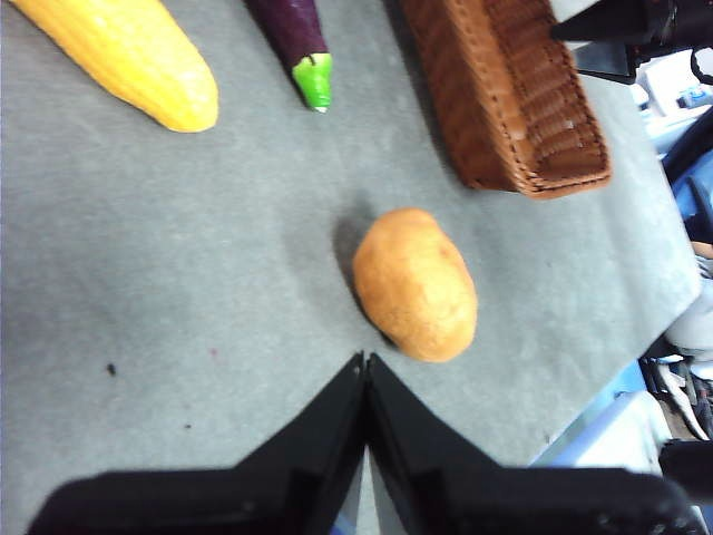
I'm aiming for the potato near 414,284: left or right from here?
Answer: Right.
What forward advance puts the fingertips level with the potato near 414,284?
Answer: 0.132 meters.
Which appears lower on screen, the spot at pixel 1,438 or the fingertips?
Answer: The spot at pixel 1,438.
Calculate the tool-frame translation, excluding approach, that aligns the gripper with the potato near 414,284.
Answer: Right: 0.027 meters, down: 0.030 meters.
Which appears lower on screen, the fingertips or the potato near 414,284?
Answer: The fingertips.
